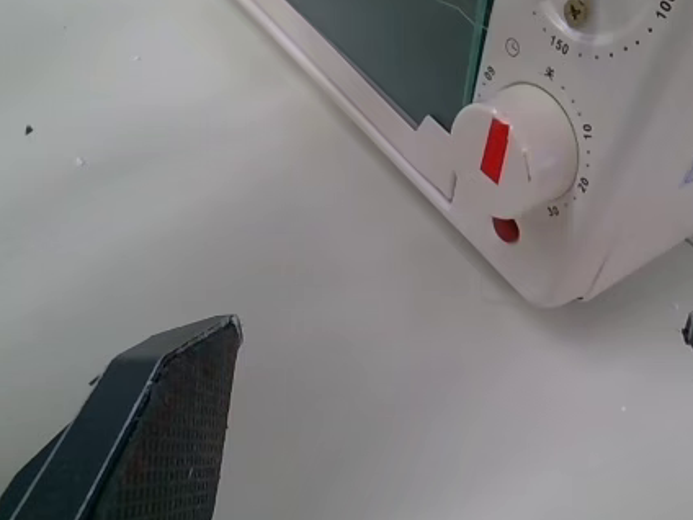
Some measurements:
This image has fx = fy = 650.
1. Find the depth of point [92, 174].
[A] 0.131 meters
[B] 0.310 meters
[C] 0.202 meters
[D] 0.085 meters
[B] 0.310 meters
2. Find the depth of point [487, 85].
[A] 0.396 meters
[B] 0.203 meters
[B] 0.203 meters
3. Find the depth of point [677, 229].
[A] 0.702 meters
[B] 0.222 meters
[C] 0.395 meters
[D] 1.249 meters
[B] 0.222 meters
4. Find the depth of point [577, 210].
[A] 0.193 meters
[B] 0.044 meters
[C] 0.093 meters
[A] 0.193 meters
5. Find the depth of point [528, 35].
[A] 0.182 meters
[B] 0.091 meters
[A] 0.182 meters
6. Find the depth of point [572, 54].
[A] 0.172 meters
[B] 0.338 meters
[A] 0.172 meters
